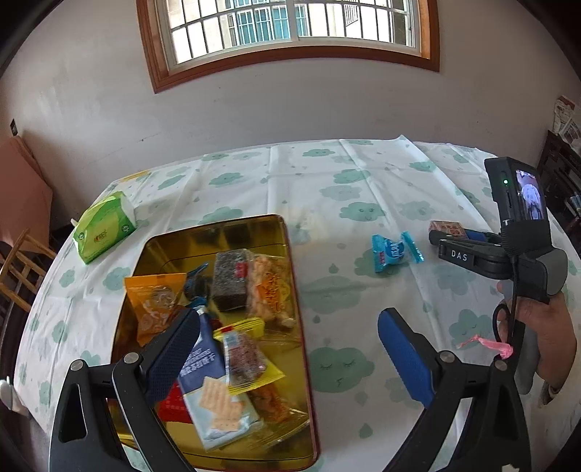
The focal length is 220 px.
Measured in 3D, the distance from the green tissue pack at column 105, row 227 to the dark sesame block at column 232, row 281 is 0.290 m.
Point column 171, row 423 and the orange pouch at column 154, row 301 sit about 0.123 m from each other.
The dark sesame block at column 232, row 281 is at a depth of 0.215 m.
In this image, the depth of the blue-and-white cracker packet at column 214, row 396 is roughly 0.135 m.
